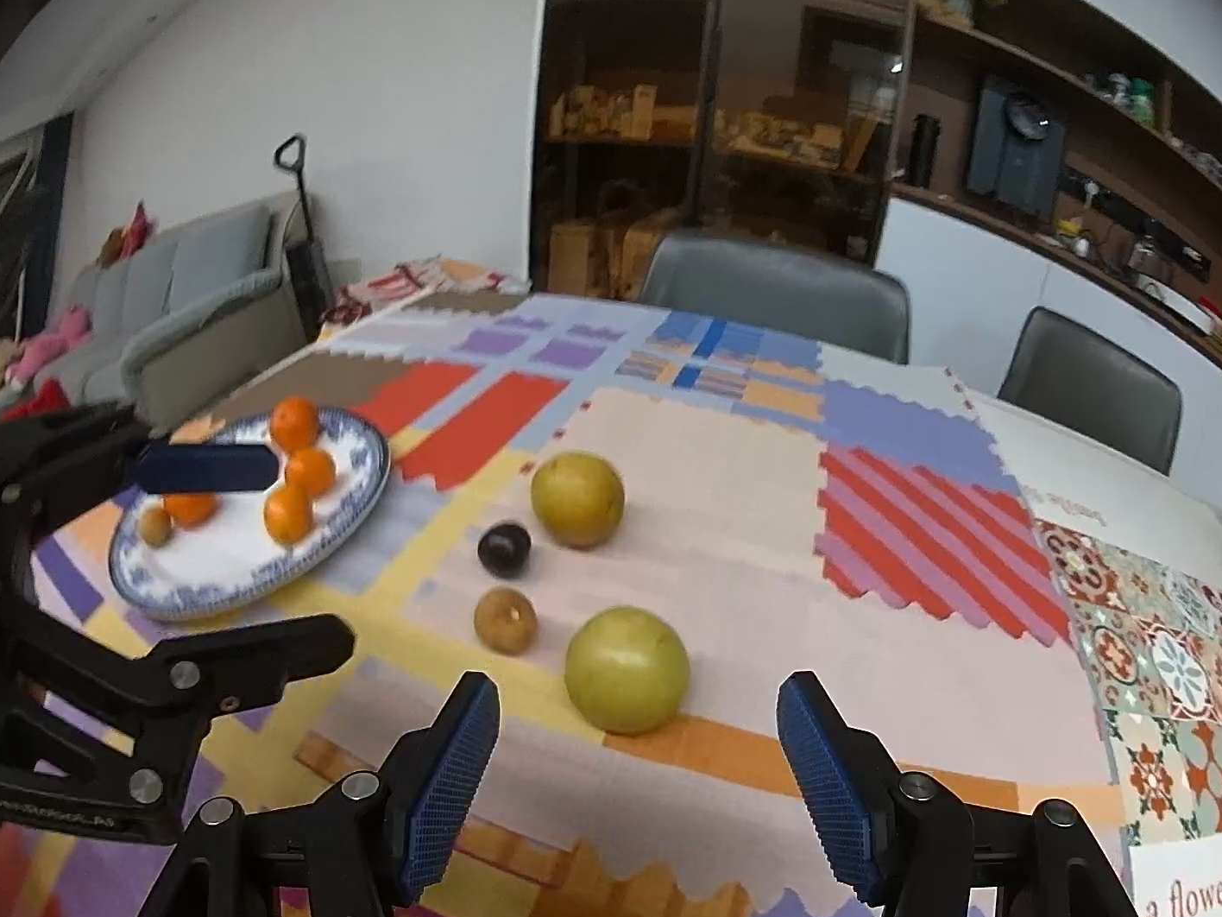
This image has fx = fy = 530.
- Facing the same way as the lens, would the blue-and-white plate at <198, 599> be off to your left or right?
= left
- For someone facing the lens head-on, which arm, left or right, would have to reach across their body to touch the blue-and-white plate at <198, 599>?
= left
